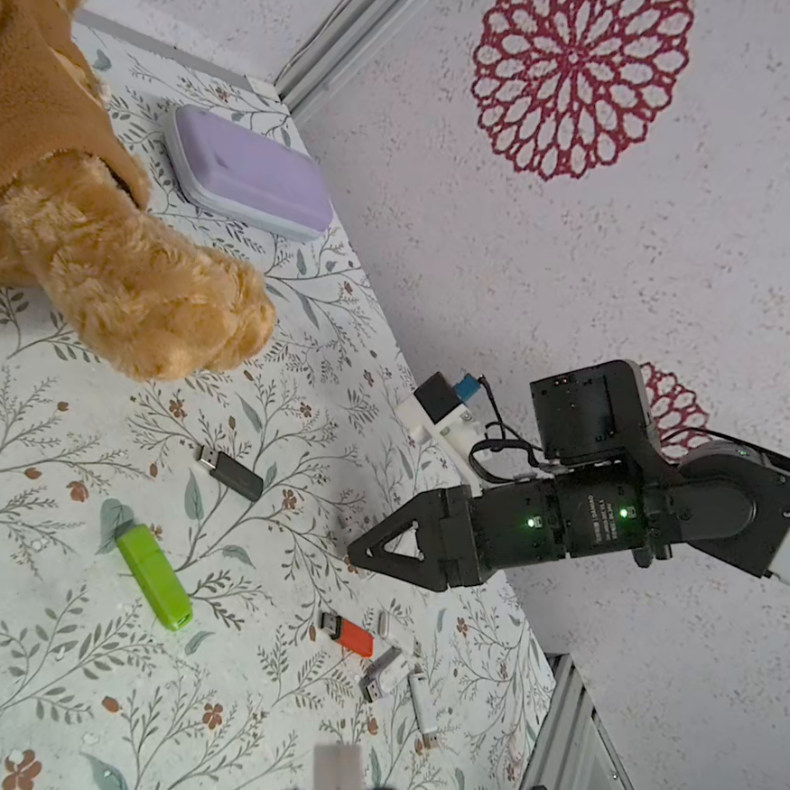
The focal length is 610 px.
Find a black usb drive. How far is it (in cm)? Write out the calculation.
Position in the image: (223, 466)
Endpoints: (199, 453), (262, 492)
Size in pixels = √((262 - 199)² + (492 - 453)²) = 74 px
Actual size ≈ 5.1 cm
Depth = focal length × actual size / size in pixels = 610 × 5.1 / 74 = 42.0 cm
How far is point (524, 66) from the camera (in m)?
0.653
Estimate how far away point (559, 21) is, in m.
0.627
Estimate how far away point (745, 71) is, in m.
0.569
